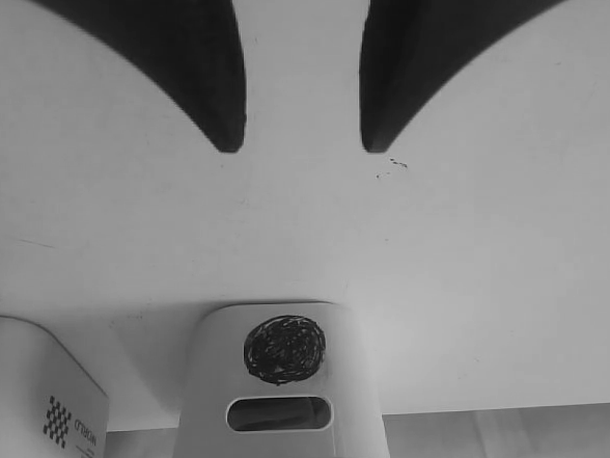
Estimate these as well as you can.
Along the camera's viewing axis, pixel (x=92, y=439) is 53.5 centimetres out.
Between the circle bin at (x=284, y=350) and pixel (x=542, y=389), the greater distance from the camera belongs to pixel (x=542, y=389).
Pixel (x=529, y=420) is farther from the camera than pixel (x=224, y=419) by 34.4 centimetres.
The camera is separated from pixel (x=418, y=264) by 42.1 centimetres.
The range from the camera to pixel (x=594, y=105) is 30.9 centimetres.
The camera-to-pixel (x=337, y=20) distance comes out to 26.4 centimetres.
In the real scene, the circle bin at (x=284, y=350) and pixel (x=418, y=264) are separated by 13.1 centimetres, point to point.
